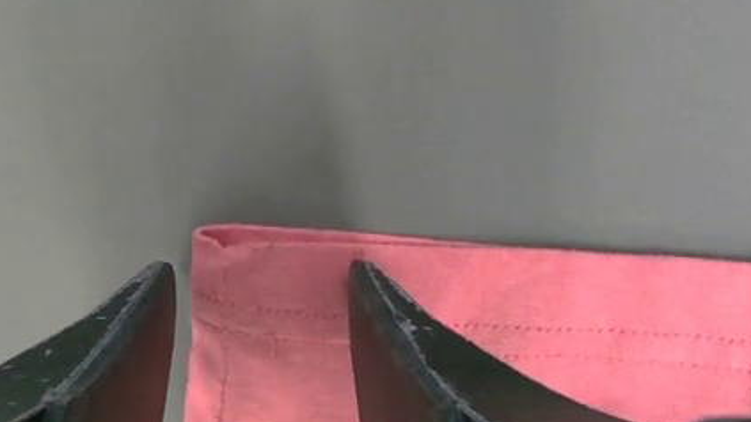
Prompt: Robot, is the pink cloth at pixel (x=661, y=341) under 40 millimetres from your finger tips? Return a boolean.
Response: false

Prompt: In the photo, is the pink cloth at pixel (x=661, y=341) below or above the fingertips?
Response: below

